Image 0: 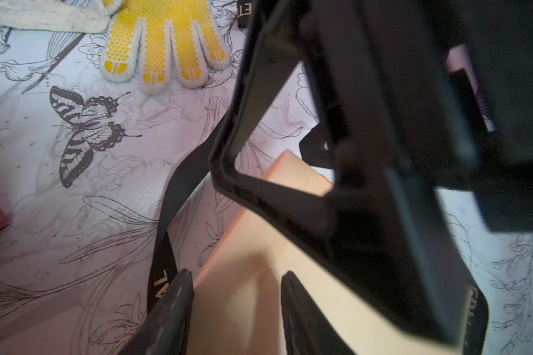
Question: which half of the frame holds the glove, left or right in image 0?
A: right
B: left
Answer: B

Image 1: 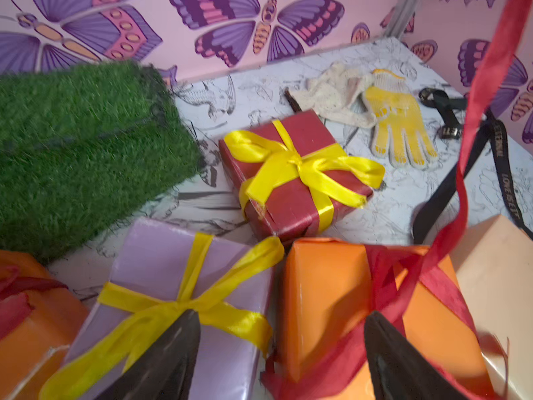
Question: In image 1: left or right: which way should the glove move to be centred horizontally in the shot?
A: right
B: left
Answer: B

